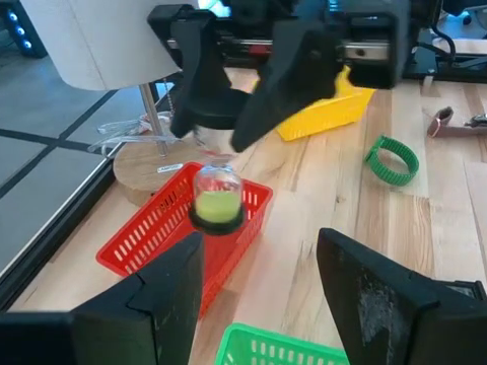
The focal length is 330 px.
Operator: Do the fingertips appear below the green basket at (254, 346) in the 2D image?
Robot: No.
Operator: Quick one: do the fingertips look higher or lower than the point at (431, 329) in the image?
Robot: Higher.
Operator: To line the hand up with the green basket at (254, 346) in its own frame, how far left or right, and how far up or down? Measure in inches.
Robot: Right 0.2 inches / down 5.5 inches.
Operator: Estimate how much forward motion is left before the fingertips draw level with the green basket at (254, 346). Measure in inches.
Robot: Roughly 3.6 inches.
